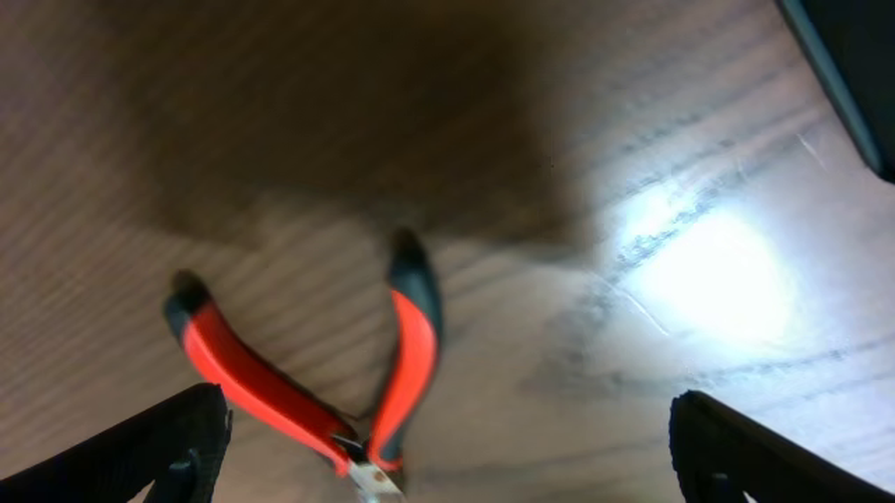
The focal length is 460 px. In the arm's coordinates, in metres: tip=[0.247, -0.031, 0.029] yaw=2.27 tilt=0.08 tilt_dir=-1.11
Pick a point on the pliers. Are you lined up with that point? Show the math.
Pliers: pixel (413, 363)
Where the gripper would land: (459, 302)
Error right in the image ≈ -0.012 m
Error up in the image ≈ -0.015 m
Image right, in the arm's axes = (cos(yaw), sin(yaw)) = (cos(2.27), sin(2.27)) = (-0.644, 0.765)
Image up, in the arm's axes = (-sin(yaw), cos(yaw)) = (-0.765, -0.644)
Move = error right × image right + error up × image up = -0.012 × (-0.644, 0.765) + (-0.015) × (-0.765, -0.644) = (0.019, 0.000) m
Target = tip + move = (0.247, -0.031) + (0.019, 0.000) = (0.266, -0.031) m
Length of the move = √(0.019² + 0.000²) = 0.019 m
Lined up (within 0.02 m)? 0.019 < 0.02, so yes
